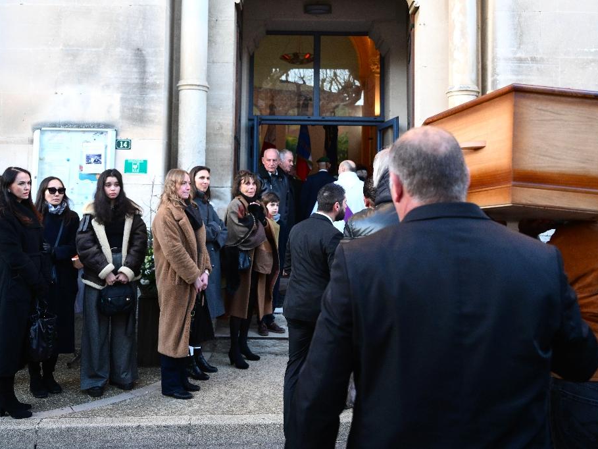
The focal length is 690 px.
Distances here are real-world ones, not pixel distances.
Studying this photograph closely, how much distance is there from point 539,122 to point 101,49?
7.30 metres

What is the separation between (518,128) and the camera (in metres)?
2.65

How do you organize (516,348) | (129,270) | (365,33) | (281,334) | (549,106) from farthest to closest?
(365,33)
(281,334)
(129,270)
(549,106)
(516,348)

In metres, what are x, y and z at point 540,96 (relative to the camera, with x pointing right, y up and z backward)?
(0.93, 0.50, -2.67)

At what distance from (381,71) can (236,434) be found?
8616 millimetres

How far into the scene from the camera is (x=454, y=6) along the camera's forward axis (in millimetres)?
9134

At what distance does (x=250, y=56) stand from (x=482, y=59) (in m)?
4.47

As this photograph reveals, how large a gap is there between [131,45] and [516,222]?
22.1 ft

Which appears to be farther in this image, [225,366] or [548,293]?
[225,366]

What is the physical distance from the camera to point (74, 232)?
6.67 metres

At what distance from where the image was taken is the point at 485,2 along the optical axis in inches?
365

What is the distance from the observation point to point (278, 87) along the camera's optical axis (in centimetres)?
1266

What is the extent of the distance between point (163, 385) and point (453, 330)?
15.6 ft

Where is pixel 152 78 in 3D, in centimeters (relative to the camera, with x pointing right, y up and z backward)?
(-187, 186, -880)

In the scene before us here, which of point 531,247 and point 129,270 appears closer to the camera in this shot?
point 531,247

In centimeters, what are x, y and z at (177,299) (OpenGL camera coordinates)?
(-109, -67, -621)

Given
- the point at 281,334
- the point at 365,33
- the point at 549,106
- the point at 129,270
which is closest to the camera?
the point at 549,106

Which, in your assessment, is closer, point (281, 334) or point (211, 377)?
point (211, 377)

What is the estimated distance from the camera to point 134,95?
28.9 ft

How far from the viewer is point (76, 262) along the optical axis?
6.68 m

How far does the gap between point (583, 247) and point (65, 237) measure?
5.09 metres

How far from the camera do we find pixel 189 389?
6.32m

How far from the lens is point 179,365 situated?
20.4 feet
